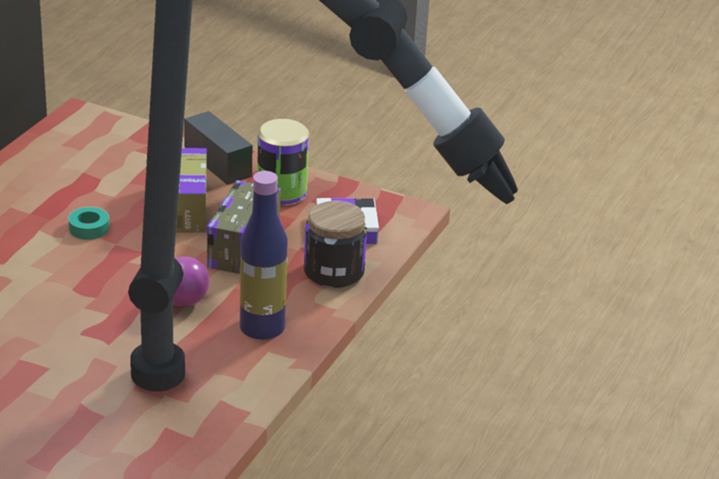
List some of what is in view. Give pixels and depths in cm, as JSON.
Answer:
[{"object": "can", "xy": [284, 157], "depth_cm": 243.8}, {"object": "bottle", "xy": [263, 264], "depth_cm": 215.2}]

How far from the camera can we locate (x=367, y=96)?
4069 millimetres

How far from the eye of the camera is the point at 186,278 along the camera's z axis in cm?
222.8

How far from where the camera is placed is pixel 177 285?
2067 mm

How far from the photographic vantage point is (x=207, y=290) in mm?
2303

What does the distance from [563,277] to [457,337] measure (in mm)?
316

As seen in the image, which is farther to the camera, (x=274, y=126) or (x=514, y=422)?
(x=514, y=422)

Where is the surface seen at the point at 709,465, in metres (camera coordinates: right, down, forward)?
(0.620, 0.400, 3.002)

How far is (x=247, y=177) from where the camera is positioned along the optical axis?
8.362 feet

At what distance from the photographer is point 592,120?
4.024 meters

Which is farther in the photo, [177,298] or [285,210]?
[285,210]

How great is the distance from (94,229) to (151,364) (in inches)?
13.57

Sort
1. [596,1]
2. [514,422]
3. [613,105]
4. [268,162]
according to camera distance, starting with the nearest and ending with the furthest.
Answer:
[268,162] < [514,422] < [613,105] < [596,1]

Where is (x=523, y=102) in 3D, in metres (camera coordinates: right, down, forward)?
(0.396, -0.331, 4.082)

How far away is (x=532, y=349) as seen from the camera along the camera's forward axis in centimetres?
326.1

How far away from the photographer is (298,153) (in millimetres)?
2444

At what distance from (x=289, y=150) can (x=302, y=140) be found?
0.024 meters

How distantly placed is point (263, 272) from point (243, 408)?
0.178 m
